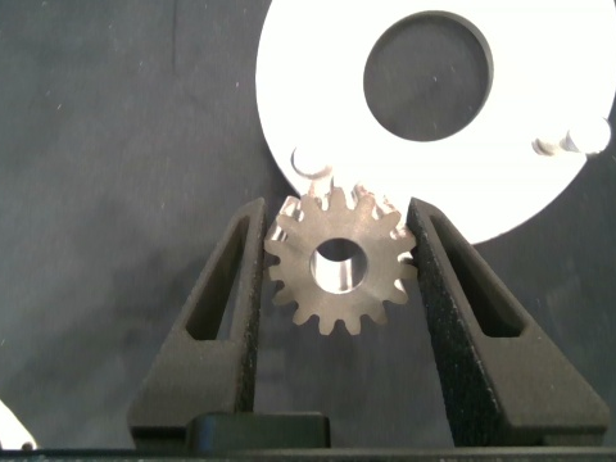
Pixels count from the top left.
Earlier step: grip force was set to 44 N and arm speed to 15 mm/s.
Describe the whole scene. Two dark gripper fingers hold a small metal gear with a round hole through its center. Beyond it, a white disc with a large central hole and short pegs lies on a dark surface.
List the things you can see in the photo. A metal gear, two dark gripper fingers, a white disc with a round hole and short pegs, and a dark surface are in view.
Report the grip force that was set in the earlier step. The grip force was set to 44 N.
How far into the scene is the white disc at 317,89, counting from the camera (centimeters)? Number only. 16.5
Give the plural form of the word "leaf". The plural of "leaf" is "leaves".
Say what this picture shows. The picture shows a gripper holding a toothed metal gear near a white disc on a dark surface.
